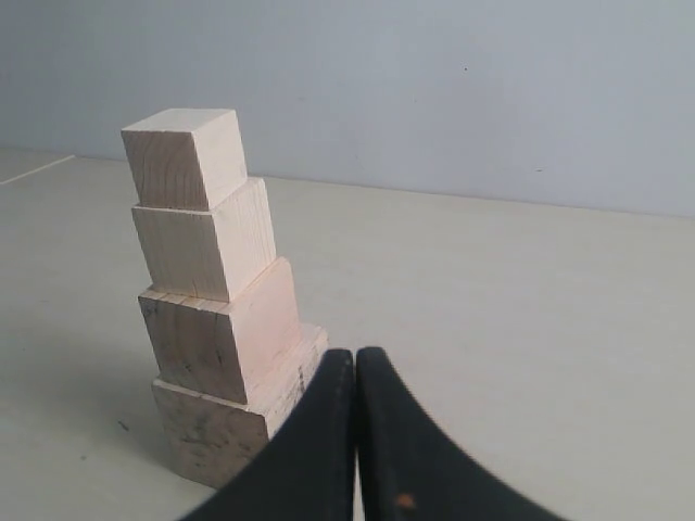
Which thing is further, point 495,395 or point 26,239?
point 26,239

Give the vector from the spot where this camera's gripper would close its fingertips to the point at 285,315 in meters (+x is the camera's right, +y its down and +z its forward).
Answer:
(-0.037, 0.011, 0.193)

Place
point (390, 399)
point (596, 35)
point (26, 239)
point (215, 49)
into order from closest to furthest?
point (390, 399) → point (596, 35) → point (26, 239) → point (215, 49)

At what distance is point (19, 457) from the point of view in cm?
37.6

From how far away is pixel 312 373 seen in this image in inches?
13.10

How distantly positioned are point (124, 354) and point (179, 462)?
0.161 metres

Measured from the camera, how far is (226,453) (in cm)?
31.5

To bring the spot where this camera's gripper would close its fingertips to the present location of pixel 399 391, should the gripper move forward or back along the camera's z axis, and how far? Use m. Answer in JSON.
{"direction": "back", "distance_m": 0.025}

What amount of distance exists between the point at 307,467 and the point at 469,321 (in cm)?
41.7

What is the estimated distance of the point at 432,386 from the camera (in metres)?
0.404

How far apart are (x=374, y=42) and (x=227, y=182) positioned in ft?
1.552

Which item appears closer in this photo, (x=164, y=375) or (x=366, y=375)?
(x=366, y=375)

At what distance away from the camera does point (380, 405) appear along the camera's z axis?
90mm

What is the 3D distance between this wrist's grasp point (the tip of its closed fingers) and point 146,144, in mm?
173

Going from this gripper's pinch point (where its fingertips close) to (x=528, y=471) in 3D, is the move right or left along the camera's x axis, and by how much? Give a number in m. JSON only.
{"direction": "right", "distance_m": 0.111}

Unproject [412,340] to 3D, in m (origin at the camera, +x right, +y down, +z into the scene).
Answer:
(0.056, 0.086, 0.455)

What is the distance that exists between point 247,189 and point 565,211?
0.497 meters

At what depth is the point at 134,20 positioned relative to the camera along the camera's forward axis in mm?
817

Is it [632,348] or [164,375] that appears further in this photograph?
[632,348]

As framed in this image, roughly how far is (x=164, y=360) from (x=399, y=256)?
32.9 centimetres

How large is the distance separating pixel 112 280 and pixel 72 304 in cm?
5.0

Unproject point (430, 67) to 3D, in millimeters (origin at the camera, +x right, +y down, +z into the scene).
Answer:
(104, -211, 658)

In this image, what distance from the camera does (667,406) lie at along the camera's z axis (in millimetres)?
371

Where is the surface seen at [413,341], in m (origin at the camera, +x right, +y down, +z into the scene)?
(0.057, 0.086, 0.453)

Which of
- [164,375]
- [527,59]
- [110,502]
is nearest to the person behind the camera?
[164,375]

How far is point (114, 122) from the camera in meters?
0.934

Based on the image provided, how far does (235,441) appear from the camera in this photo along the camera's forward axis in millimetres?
306
